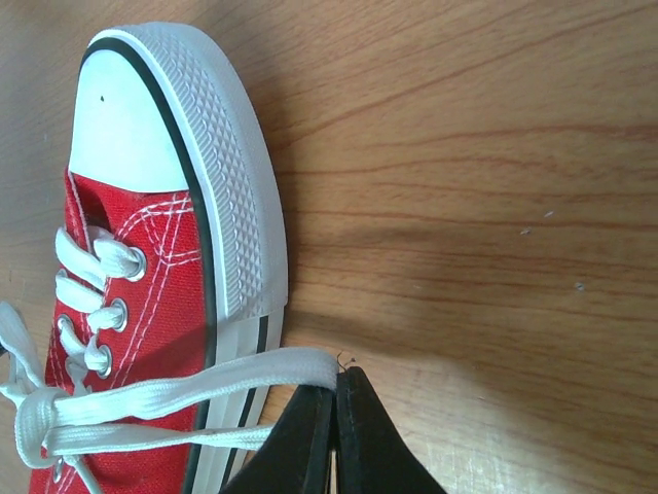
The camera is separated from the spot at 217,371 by 96 mm.
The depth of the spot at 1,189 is 321 mm.
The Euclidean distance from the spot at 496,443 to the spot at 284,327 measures 72 mm.
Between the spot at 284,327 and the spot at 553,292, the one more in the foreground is the spot at 553,292.
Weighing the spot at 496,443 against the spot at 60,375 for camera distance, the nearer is the spot at 496,443.
